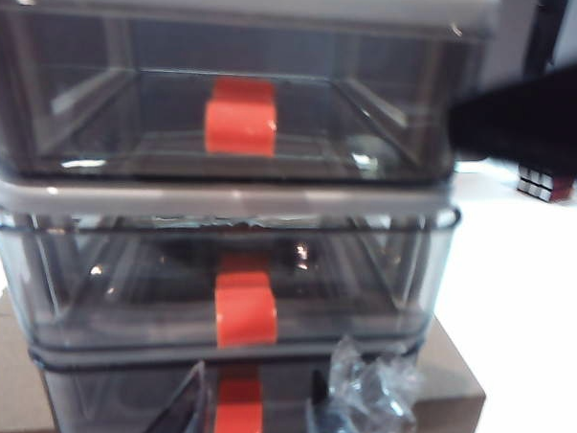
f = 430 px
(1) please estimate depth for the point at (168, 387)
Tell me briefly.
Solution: Depth: 6.2 inches.
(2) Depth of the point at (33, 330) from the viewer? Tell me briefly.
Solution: Looks like 5.3 inches.
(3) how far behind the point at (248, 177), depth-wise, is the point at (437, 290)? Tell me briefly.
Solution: The point at (437, 290) sits 1.1 inches further back.
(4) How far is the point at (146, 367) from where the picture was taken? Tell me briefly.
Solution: Maybe 5.8 inches.
